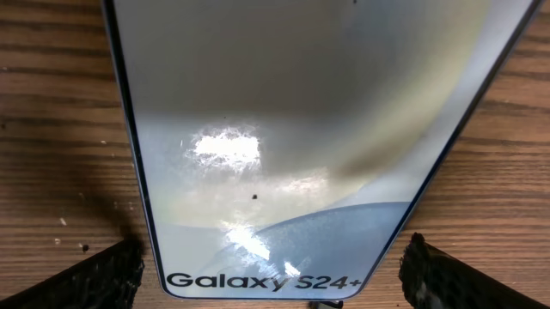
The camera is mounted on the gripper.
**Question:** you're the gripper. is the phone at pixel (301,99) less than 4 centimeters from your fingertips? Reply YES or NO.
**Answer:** NO

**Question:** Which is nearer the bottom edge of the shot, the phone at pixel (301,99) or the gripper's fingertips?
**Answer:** the gripper's fingertips

